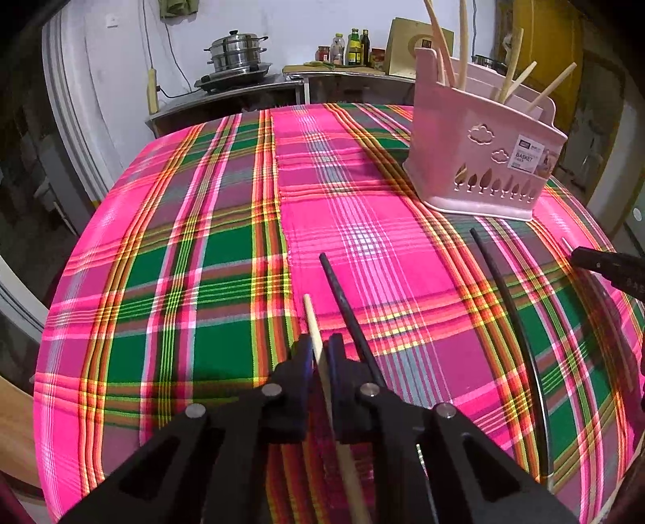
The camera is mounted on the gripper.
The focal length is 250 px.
Input: Is the pale wooden chopstick at (312,322) less than 0.056 metres from the camera?
Output: no
Input: Which is the more distant of the pink basket at (483,161) and the point at (357,331)?
Output: the pink basket at (483,161)
Input: The point at (194,248) — depth? Roughly is fine.
Output: 0.18 metres
Input: Is the plaid desk at (201,241) further back in the scene than the point at (143,316)?
Output: yes
Input: In terms of depth, which comes first from the camera: the point at (265,248) or the point at (167,387)?
Output: the point at (167,387)
Input: How far apart, point to point, are the point at (265,248) and the point at (167,387)? Roughly is fine.
Output: 0.11 metres
Input: What distance is the point at (516,348) from the camera at? Roughly is fine.
Output: 0.12 metres
